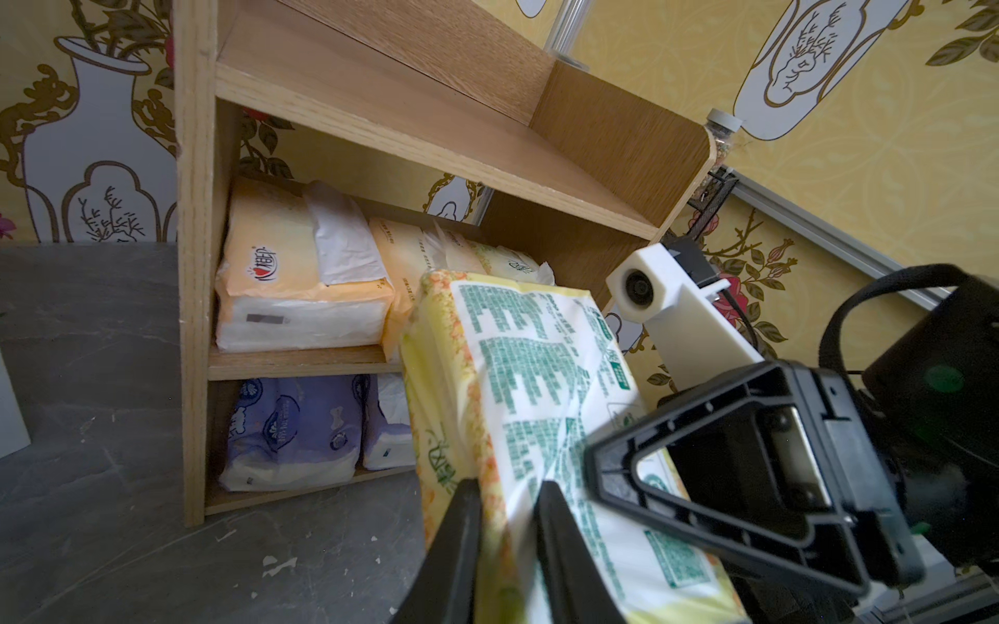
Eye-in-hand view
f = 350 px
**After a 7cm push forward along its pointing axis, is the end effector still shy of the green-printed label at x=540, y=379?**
No

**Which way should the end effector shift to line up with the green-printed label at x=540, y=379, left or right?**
Right, judging by the image.

